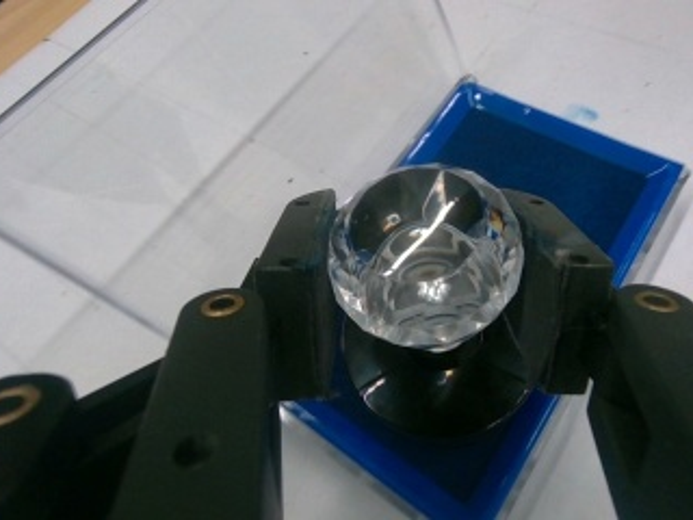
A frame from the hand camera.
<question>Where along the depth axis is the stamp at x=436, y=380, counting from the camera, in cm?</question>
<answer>10.4 cm</answer>
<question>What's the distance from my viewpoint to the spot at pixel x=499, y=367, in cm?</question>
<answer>10.2 cm</answer>
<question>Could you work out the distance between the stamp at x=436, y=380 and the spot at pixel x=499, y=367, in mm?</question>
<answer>14 mm</answer>
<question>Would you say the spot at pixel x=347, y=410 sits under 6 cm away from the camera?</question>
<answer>No</answer>
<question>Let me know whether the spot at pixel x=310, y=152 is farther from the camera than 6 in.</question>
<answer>Yes</answer>
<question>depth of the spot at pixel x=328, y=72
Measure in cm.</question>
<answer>21.6 cm</answer>
